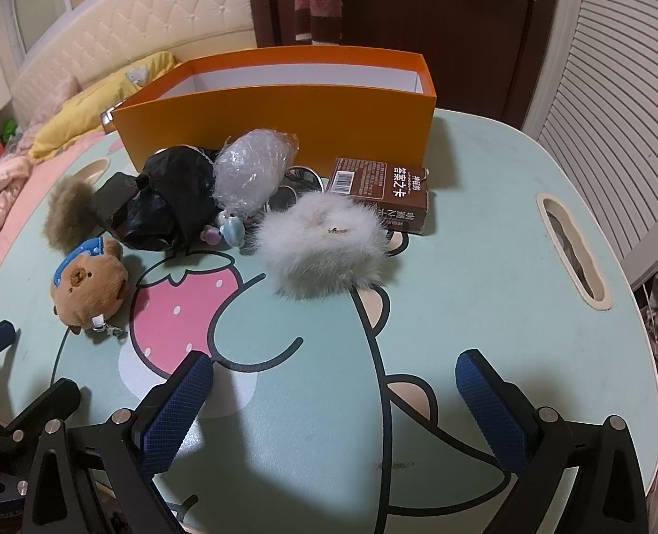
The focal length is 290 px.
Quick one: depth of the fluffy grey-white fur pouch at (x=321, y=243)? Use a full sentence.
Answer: The camera depth at the fluffy grey-white fur pouch at (x=321, y=243) is 4.6 inches.
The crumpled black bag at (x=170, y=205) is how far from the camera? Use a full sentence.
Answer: Looking through the camera, the crumpled black bag at (x=170, y=205) is about 4.8 inches away.
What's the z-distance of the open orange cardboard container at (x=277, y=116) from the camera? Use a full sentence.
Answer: The open orange cardboard container at (x=277, y=116) is at a depth of 6.0 inches.
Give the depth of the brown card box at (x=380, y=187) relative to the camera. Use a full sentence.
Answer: The camera's distance to the brown card box at (x=380, y=187) comes out to 5.8 inches.
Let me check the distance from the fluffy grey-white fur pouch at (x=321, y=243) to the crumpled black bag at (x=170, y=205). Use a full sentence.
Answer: The real-world distance between the fluffy grey-white fur pouch at (x=321, y=243) and the crumpled black bag at (x=170, y=205) is approximately 3.0 inches.
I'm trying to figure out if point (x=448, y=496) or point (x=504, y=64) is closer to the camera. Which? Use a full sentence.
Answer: Comparing how far point (x=448, y=496) and point (x=504, y=64) are from the camera, the nearer is point (x=448, y=496).
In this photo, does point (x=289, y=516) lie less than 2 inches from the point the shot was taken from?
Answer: No
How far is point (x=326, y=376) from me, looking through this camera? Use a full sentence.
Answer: The z-distance from the camera to point (x=326, y=376) is 4.3 inches.
